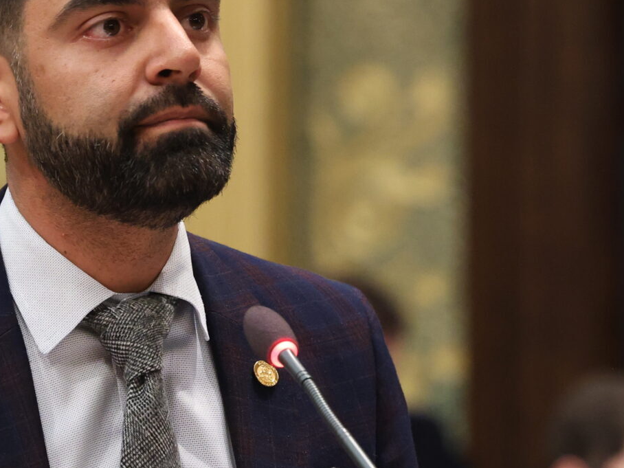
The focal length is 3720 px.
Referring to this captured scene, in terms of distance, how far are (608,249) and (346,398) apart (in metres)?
9.07

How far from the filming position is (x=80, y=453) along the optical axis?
9.52 feet

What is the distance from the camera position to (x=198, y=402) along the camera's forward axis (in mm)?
3018

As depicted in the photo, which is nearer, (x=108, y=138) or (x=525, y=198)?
(x=108, y=138)

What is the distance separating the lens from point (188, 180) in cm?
280

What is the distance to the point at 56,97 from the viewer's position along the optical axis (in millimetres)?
2836

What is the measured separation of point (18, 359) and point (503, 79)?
29.8 feet

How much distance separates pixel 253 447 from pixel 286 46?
900 centimetres

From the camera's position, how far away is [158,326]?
118 inches

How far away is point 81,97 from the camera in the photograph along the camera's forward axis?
111 inches

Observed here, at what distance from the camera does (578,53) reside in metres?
11.9

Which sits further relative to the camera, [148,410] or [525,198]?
[525,198]

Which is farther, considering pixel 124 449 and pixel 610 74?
pixel 610 74

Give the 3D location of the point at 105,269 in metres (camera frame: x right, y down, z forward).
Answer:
(-0.17, 0.03, 2.99)

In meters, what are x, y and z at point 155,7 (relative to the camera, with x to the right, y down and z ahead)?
(-0.12, -0.17, 2.83)

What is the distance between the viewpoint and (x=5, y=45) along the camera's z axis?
2906 mm

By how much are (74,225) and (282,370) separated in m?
0.23

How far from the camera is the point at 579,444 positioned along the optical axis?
893 centimetres

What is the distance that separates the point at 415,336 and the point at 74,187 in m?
9.26

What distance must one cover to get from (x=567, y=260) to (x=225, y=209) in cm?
118

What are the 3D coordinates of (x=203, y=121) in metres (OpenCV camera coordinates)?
(-0.08, -0.09, 2.83)

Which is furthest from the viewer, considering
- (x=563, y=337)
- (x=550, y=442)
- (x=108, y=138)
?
(x=563, y=337)

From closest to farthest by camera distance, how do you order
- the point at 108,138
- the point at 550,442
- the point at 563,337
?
the point at 108,138, the point at 550,442, the point at 563,337
